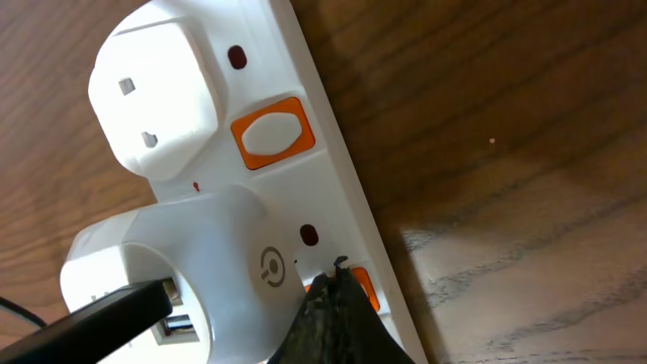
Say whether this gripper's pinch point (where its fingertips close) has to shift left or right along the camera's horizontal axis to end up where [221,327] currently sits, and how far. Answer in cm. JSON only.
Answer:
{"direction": "left", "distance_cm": 2.1}

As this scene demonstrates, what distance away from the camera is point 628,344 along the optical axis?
3.72 inches

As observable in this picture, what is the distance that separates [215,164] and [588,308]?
119 millimetres

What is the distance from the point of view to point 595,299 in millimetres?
95

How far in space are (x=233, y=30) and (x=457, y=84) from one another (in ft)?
0.214

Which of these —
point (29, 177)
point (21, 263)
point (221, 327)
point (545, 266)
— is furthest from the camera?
point (21, 263)

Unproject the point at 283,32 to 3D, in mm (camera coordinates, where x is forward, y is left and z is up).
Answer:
(92, 10, 42)

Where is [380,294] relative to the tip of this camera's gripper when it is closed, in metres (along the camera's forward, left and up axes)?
(0.005, -0.019, 0.000)

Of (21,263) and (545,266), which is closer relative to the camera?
(545,266)

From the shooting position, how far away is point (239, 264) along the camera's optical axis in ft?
0.234

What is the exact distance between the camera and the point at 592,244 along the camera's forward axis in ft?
0.301

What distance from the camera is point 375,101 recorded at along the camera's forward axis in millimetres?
104

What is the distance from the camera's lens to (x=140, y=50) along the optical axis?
0.319 feet

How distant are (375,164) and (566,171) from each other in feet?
0.175

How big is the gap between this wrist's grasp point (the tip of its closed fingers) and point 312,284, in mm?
13

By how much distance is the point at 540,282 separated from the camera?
3.91 inches

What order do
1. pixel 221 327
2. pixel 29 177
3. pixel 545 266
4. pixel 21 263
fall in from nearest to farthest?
1. pixel 221 327
2. pixel 545 266
3. pixel 29 177
4. pixel 21 263

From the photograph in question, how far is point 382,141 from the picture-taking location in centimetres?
10.6

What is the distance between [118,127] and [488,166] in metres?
0.117

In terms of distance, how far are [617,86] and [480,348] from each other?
0.290ft

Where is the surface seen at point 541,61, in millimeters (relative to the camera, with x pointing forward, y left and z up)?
(86, -58, 32)

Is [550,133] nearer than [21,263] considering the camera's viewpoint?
Yes

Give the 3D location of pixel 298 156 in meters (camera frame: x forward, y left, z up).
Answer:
(0.095, 0.006, 0.007)

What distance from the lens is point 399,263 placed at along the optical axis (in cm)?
11.4

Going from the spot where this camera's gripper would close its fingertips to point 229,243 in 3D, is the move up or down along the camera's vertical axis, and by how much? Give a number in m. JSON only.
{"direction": "up", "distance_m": 0.021}

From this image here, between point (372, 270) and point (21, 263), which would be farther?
point (21, 263)

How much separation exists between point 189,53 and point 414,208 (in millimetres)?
82
